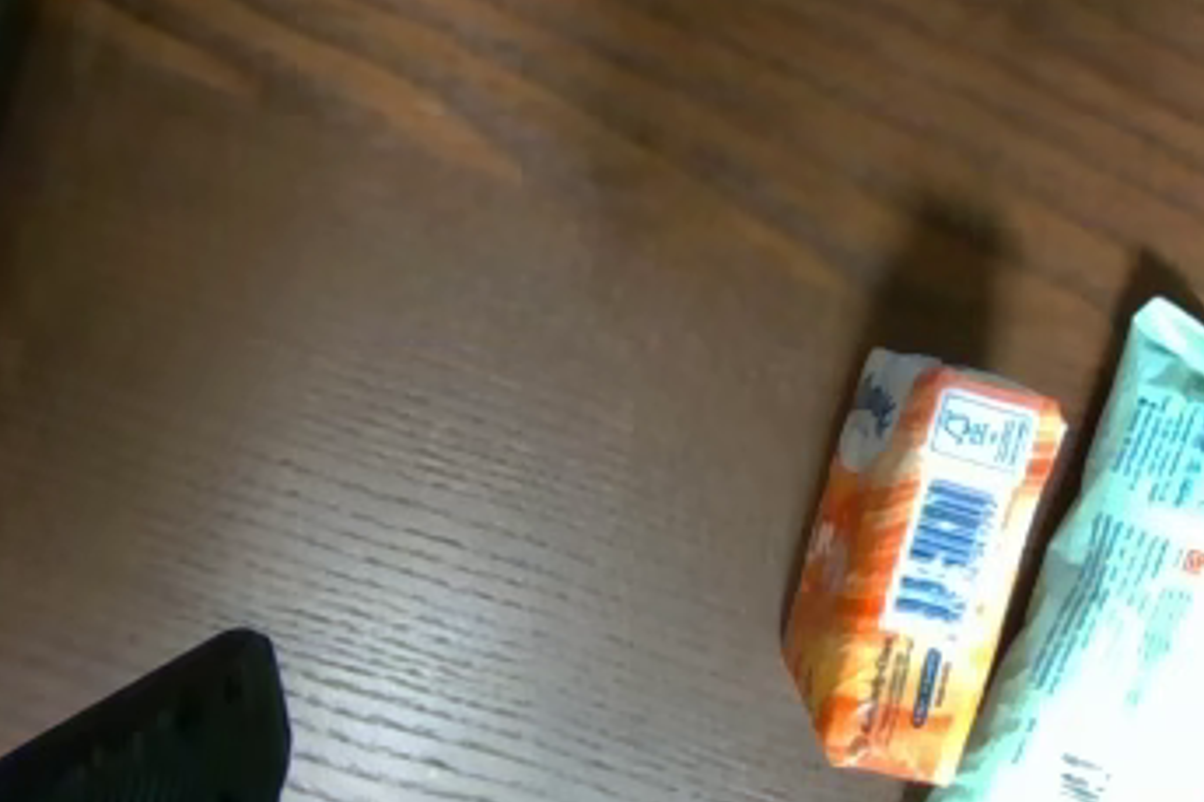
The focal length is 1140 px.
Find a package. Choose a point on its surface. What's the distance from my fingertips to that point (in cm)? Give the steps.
Where the fingertips would meet: at (743, 699), depth: about 9.5 cm
Package: at (950, 436), depth: about 20.3 cm
Ahead = object depth - fingertip depth = 20.3 - 9.5 = 10.8 cm
Right of the fingertips: about 3.6 cm
Down from the fingertips: about -0.9 cm
Distance = sqrt(ahead^2 + right^2 + down^2) = sqrt(10.8^2 + 3.6^2 + (-0.9)^2) = 11.4 cm
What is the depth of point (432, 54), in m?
0.24
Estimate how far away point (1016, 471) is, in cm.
20.5
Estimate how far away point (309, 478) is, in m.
0.24
